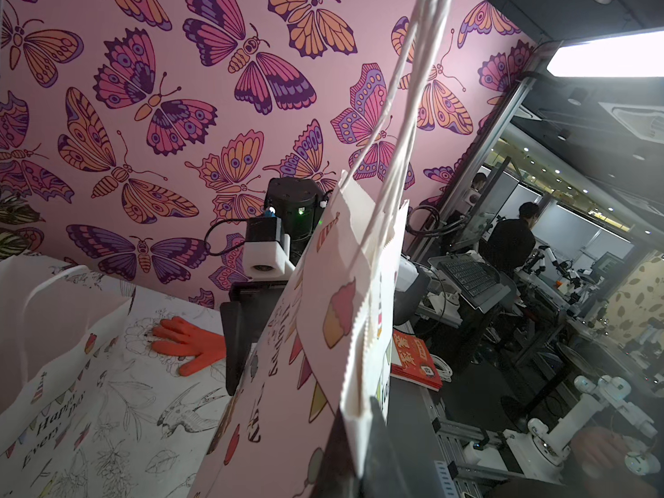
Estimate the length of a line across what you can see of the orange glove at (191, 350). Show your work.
True size ≈ 14.6 cm
Edge pixels: (153, 334), (215, 361)
Size in pixels = √((215 - 153)² + (361 - 334)²) = 68 px
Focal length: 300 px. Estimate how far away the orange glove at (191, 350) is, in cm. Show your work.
Depth = focal length × true size / size in pixels = 300 × 14.6 / 68 = 64.4 cm
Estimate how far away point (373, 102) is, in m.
0.685
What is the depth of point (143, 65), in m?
0.599
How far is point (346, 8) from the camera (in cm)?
60.5
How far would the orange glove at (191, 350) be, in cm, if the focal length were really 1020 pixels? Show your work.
Depth = focal length × true size / size in pixels = 1020 × 14.6 / 68 = 219.0 cm
